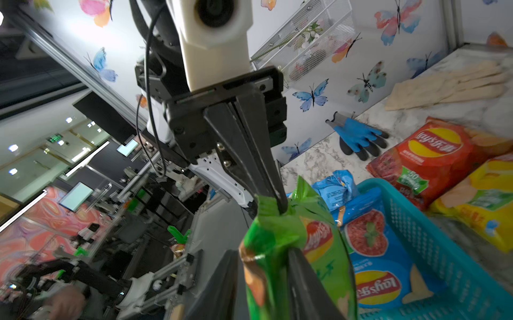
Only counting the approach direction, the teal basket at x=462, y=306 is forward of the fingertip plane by 9 cm.
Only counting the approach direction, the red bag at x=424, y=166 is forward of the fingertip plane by 26 cm.
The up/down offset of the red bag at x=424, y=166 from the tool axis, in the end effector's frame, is 8 cm down.
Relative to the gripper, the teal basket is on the right.
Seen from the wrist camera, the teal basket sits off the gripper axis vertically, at 21 cm down.
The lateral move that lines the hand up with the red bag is 33 cm right.
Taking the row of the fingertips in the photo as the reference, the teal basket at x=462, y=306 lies below it.
